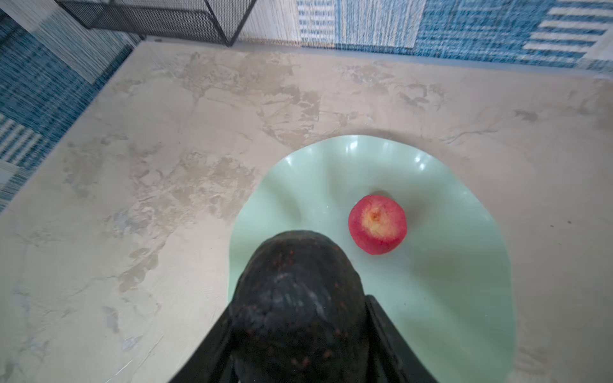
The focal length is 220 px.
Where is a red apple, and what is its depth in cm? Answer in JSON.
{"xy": [377, 220], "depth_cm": 20.2}
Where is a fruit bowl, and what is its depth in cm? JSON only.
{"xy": [439, 283], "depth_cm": 19.1}
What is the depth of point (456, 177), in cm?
18.6
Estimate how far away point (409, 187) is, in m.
0.217
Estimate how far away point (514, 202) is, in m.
0.231
